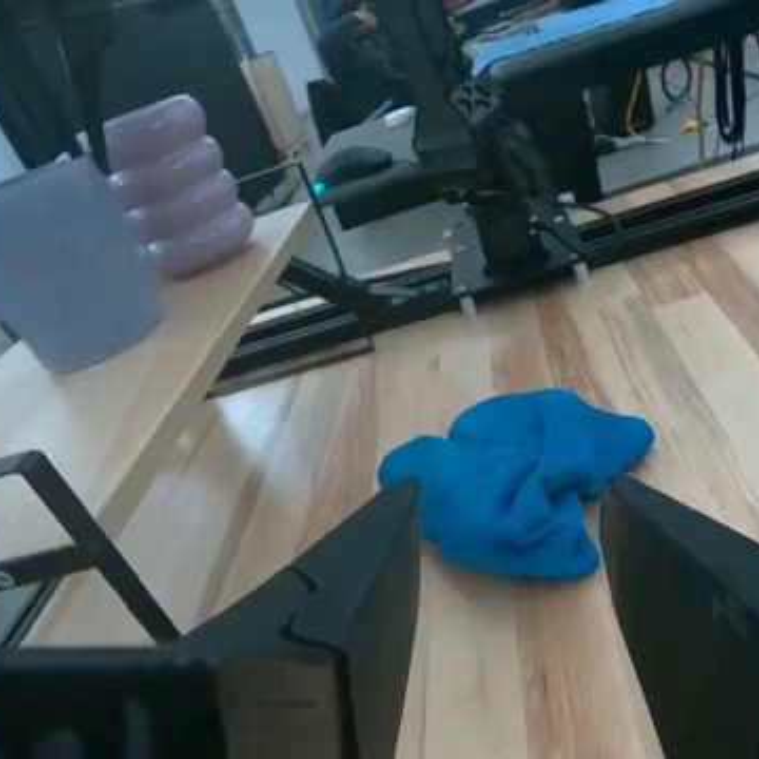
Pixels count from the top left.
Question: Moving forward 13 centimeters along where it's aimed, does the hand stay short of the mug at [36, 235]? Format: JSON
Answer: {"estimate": true}

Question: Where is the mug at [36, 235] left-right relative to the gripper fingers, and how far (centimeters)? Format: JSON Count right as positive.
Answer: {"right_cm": -21.4}

